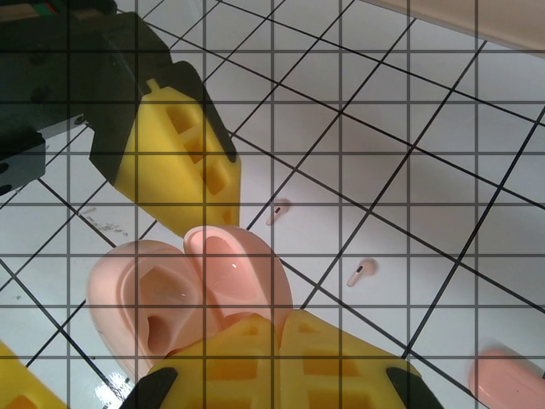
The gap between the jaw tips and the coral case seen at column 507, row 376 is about two hundred seventy-eight millimetres.
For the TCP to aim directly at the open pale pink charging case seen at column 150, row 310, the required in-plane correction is thirty-four millimetres left and ten millimetres up.
